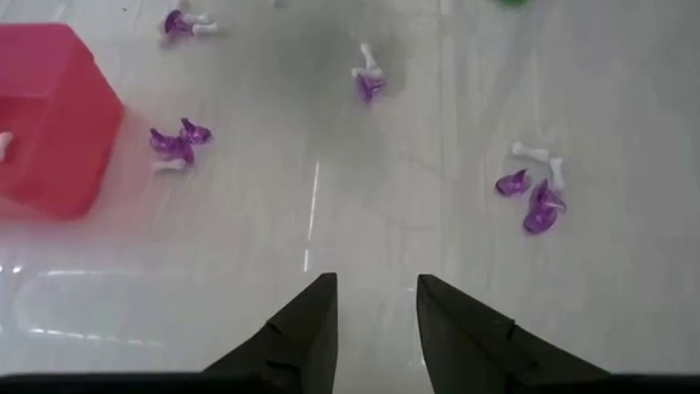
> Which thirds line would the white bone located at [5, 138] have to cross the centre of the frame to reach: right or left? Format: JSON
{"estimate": "right"}
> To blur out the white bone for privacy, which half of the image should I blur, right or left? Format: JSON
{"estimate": "left"}
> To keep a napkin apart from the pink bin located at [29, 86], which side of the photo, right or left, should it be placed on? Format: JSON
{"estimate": "right"}
